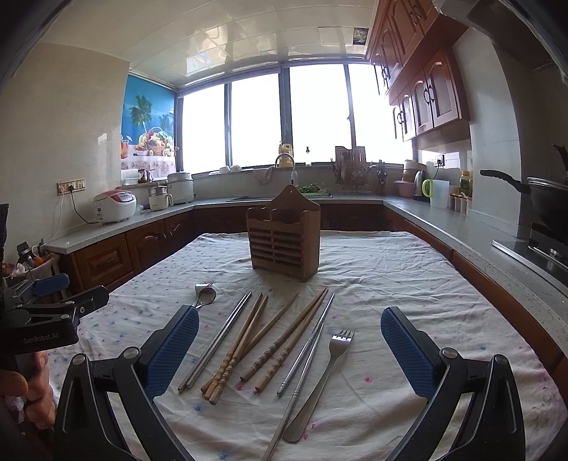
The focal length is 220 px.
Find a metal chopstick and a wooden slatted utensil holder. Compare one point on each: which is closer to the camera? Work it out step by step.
Metal chopstick: pixel (288, 378), depth ~ 20.0 cm
Wooden slatted utensil holder: pixel (283, 229), depth ~ 42.2 cm
Comparison: 20.0 < 42.2
Closer: metal chopstick
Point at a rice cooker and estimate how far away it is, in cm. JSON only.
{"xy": [113, 205], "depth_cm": 103.5}
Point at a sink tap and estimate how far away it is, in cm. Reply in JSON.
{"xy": [294, 173], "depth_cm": 181.4}
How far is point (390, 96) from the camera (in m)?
1.41
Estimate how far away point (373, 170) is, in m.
1.64
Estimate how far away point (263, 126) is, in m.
2.06
